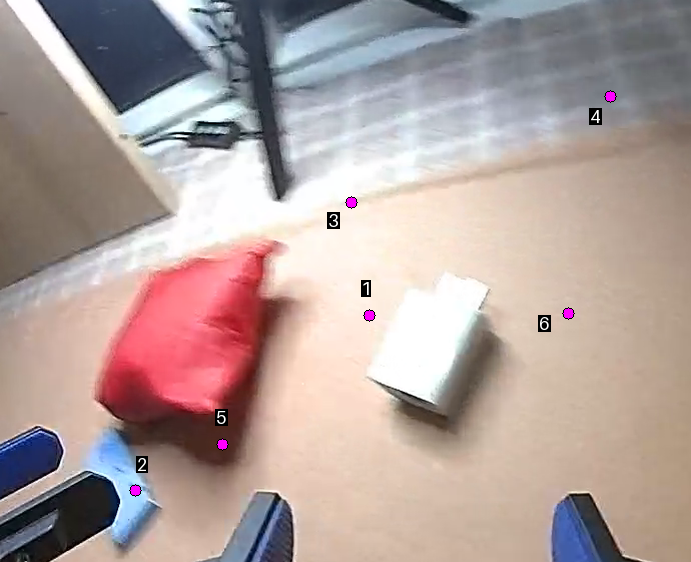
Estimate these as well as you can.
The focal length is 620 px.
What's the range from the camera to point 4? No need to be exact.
322mm
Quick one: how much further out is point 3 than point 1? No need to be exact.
54mm
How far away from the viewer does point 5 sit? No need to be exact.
324mm
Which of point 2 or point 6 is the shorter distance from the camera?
point 6
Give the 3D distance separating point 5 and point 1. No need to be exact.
107mm
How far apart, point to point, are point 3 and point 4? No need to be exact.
167mm
